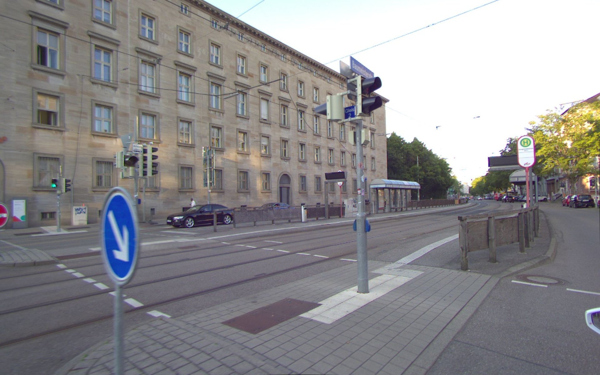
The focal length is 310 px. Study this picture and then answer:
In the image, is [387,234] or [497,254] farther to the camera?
[387,234]

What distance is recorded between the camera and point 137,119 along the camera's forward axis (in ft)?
83.7

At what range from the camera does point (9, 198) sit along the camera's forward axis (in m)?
19.6

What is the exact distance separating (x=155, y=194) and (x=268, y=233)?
678 inches

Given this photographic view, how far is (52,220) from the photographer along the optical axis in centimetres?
2118

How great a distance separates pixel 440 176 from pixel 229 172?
194ft

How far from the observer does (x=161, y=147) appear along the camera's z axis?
27124mm

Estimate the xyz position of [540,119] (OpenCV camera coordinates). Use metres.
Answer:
(35.71, -10.13, 46.16)

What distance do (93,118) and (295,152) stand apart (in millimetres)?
22865

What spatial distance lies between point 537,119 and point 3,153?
61.1 metres

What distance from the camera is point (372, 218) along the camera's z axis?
20813mm

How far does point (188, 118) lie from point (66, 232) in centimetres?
1497

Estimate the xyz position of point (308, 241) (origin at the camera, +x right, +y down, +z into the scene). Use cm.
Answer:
(22, 180, 1123)

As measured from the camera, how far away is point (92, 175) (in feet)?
75.4

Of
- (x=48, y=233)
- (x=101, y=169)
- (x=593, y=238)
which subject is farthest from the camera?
(x=101, y=169)

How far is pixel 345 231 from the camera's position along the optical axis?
560 inches

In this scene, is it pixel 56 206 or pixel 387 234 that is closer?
pixel 387 234

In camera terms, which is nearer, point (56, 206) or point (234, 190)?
point (56, 206)

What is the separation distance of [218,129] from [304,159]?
1376 centimetres

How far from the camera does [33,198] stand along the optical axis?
2048cm

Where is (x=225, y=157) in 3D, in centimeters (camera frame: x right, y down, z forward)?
(-806, -330, 3218)

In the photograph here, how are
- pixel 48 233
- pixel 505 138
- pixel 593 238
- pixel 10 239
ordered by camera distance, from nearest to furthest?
pixel 593 238, pixel 10 239, pixel 48 233, pixel 505 138

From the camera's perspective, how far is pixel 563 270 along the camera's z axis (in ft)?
20.7
